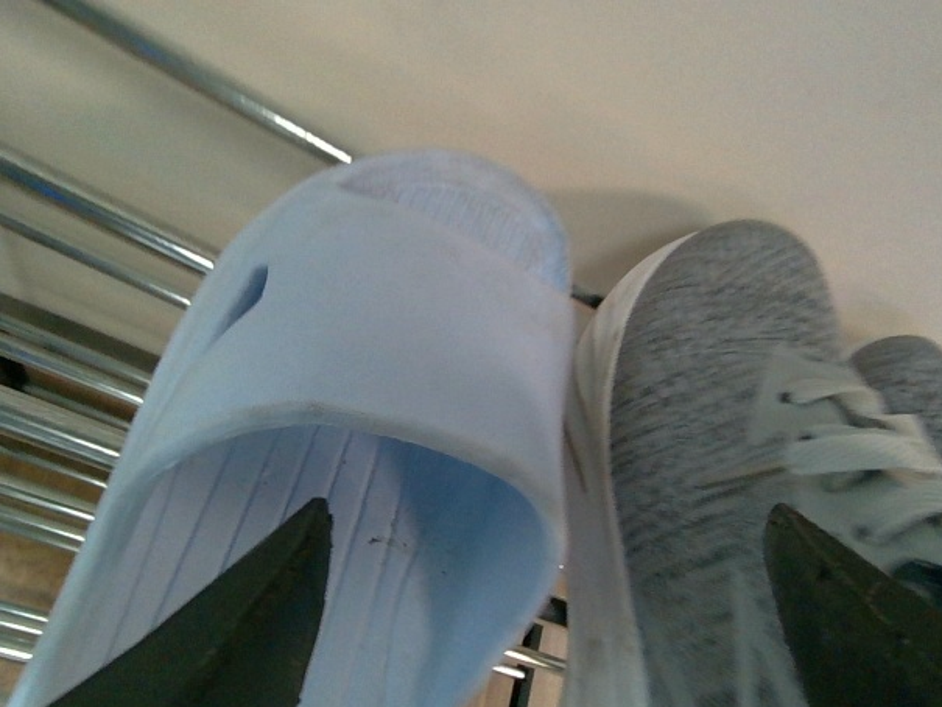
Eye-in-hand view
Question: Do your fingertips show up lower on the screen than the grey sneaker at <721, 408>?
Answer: Yes.

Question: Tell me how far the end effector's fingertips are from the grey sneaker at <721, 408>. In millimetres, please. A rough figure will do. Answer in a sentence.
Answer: That's about 80 mm.

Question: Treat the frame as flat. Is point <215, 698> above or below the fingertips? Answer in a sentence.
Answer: In the frame, point <215, 698> is below the fingertips.

